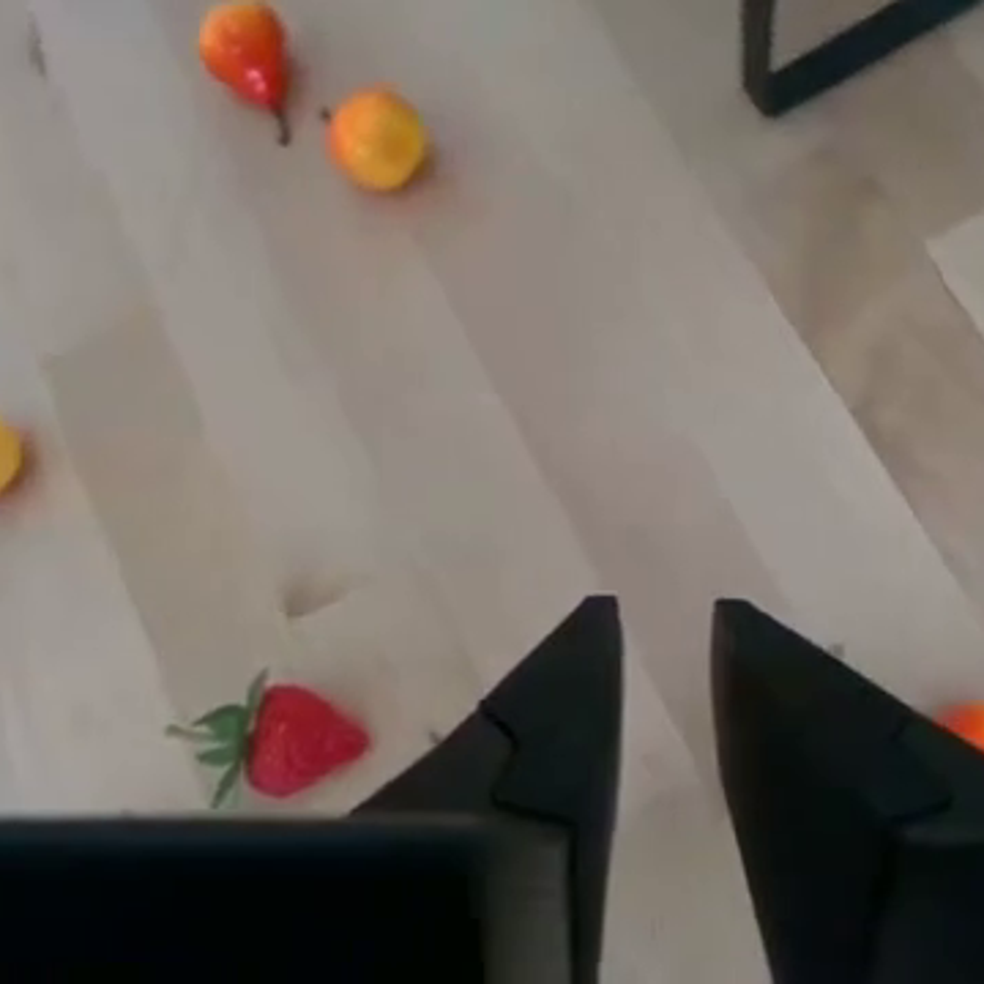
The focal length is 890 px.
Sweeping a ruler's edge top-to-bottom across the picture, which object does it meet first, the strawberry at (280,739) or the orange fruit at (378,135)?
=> the orange fruit
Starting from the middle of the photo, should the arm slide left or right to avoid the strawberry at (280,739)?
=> right
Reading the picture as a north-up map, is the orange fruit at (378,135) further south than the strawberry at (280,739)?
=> no
